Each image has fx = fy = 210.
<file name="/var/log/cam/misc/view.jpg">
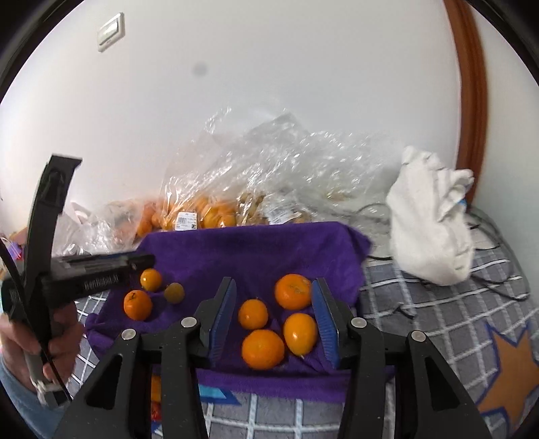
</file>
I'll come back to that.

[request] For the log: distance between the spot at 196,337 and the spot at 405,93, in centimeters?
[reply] 48.7 cm
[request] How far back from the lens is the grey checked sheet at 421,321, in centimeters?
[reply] 16.8 cm
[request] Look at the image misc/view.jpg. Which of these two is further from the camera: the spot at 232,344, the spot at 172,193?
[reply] the spot at 172,193
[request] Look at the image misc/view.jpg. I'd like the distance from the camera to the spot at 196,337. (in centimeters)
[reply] 7.0 cm
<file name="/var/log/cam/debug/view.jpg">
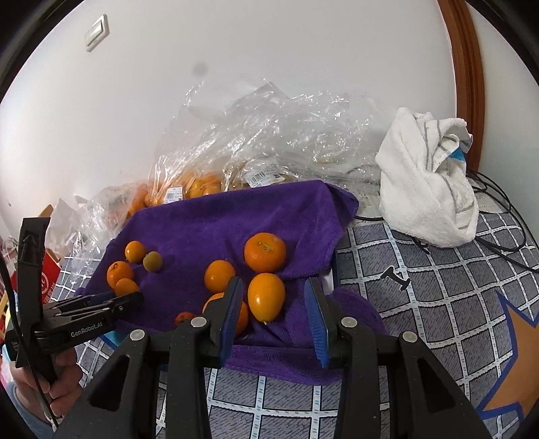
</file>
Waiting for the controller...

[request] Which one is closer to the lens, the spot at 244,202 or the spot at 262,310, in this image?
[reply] the spot at 262,310
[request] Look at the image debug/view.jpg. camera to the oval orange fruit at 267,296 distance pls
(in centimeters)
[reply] 15.9 cm
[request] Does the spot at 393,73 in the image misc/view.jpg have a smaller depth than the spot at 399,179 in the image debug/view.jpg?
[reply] no
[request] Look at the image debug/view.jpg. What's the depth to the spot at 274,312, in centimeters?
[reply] 15.7 cm
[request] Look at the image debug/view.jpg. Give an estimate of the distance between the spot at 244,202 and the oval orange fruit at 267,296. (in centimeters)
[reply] 15.2 cm
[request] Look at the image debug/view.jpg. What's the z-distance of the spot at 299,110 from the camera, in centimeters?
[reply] 29.4 cm
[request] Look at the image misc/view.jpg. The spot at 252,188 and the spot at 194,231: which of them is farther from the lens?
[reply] the spot at 252,188
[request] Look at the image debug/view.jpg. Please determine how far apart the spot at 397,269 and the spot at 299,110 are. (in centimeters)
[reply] 27.3 cm
